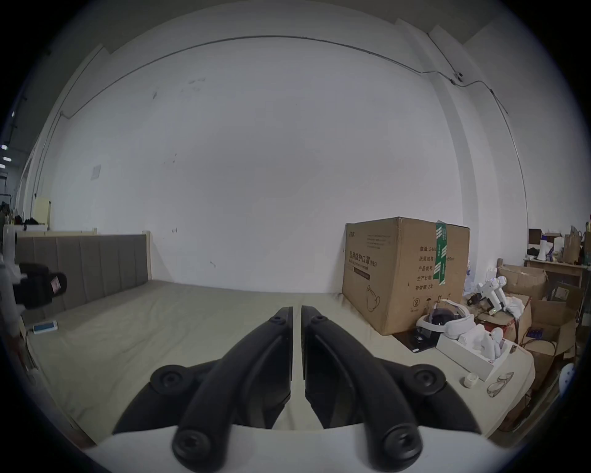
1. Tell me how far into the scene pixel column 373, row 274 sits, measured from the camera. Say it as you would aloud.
seventy-seven centimetres
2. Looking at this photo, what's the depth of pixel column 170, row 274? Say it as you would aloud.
one hundred eleven centimetres
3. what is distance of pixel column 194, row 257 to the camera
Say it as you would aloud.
one hundred thirteen centimetres
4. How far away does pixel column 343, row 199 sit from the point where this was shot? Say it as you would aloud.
one hundred twenty centimetres
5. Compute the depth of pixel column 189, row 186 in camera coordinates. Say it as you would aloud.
one hundred eleven centimetres
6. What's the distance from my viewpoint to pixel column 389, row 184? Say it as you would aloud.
one hundred twenty-two centimetres
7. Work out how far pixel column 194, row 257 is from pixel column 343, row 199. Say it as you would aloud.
one hundred fifteen centimetres
